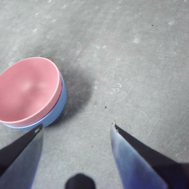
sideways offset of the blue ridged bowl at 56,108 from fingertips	3.6 cm left
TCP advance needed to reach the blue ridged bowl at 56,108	16.7 cm
